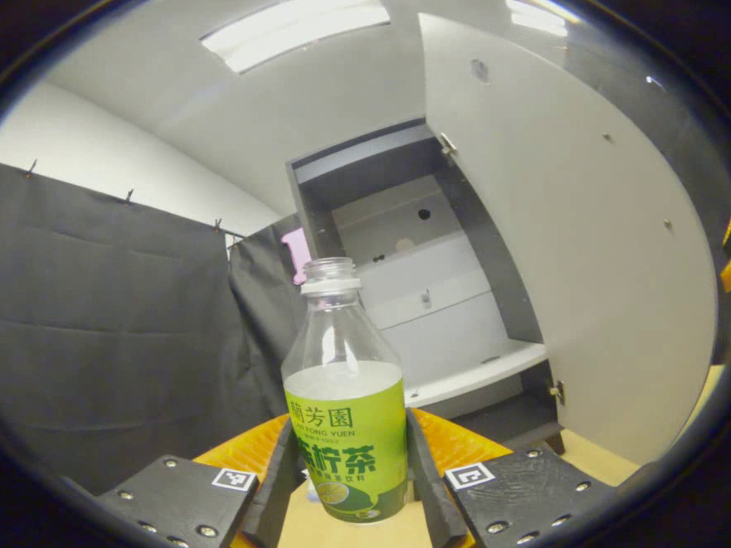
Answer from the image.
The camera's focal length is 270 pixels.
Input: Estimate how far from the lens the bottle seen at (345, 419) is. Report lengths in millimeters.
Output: Approximately 87 mm.
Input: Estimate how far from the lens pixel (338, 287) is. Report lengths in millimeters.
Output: Approximately 113 mm.
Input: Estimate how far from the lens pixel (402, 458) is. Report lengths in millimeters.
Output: Approximately 94 mm.
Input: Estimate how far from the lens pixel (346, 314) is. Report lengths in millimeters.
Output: Approximately 112 mm.
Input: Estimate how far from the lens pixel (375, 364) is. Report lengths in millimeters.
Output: Approximately 101 mm.
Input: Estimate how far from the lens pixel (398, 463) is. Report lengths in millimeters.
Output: Approximately 91 mm.
